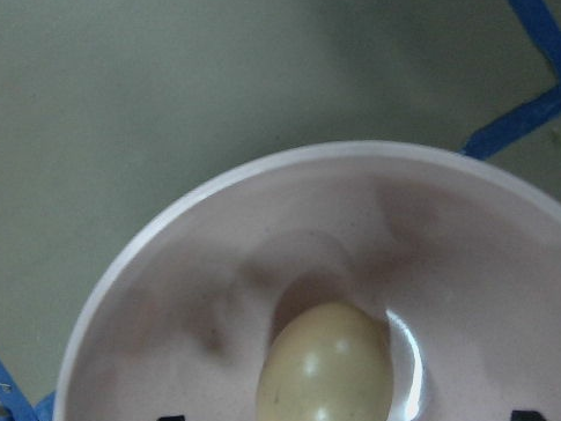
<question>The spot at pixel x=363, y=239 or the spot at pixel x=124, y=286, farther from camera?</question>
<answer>the spot at pixel x=363, y=239</answer>
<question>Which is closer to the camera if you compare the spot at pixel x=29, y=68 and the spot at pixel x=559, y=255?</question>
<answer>the spot at pixel x=559, y=255</answer>
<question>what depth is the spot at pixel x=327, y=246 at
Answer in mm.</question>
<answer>around 177 mm</answer>
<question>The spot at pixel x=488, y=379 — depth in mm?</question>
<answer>around 171 mm</answer>
